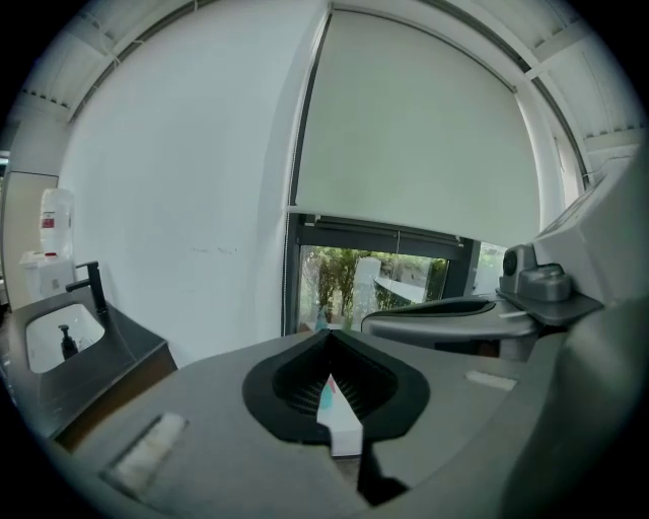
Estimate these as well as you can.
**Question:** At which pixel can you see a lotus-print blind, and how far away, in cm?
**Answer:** Can't see any lotus-print blind

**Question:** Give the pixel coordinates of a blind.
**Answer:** (x=417, y=132)

